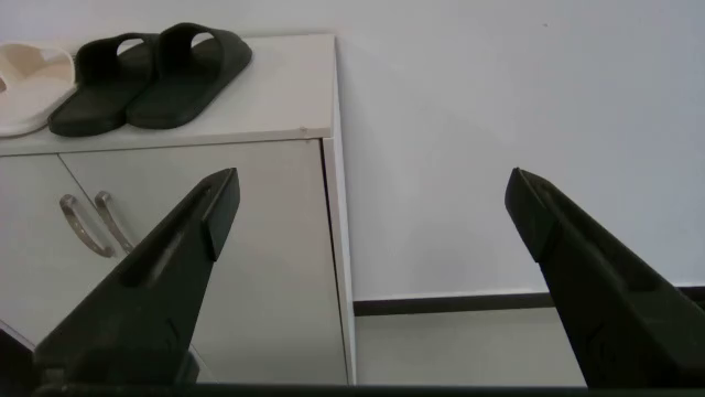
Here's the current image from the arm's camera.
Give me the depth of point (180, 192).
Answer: 44.4 centimeters.
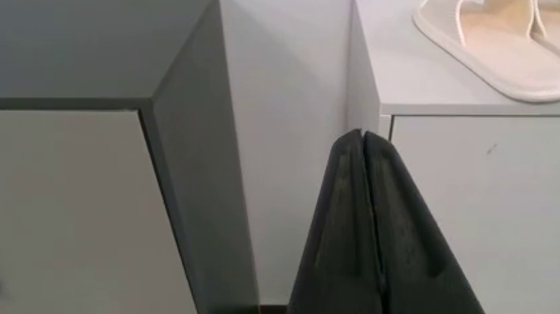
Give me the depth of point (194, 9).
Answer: 44.2 centimeters.
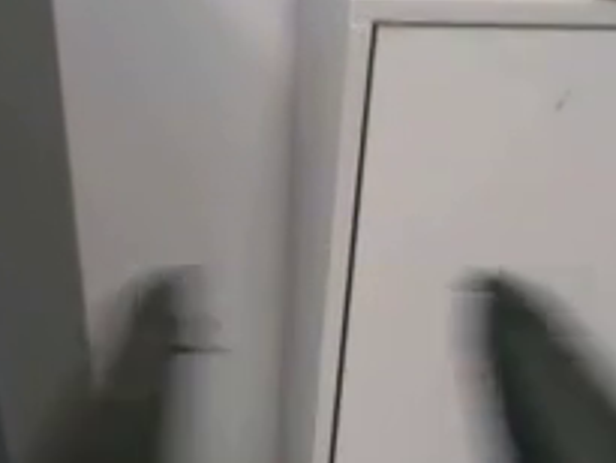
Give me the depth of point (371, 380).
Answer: 48.0 centimeters.
